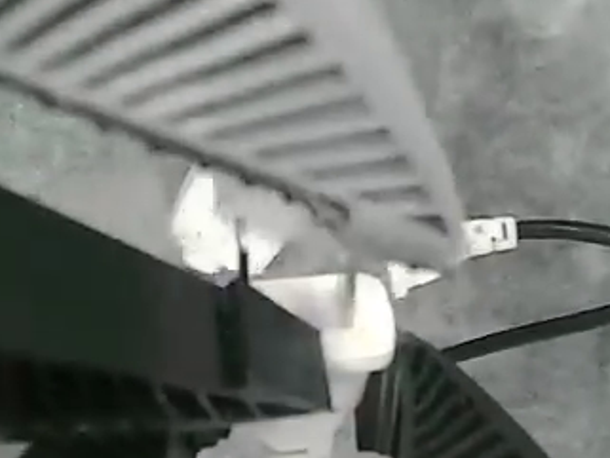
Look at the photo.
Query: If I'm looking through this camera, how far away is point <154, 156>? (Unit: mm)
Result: Depth: 234 mm.
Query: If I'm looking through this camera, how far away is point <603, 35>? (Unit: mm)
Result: Depth: 230 mm.
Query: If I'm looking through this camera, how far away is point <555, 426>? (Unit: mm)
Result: Depth: 275 mm.
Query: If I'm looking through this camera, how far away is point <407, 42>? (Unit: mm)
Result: Depth: 226 mm.
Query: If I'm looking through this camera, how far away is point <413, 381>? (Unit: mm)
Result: Depth: 118 mm.
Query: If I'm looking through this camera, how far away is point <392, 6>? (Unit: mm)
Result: Depth: 223 mm.
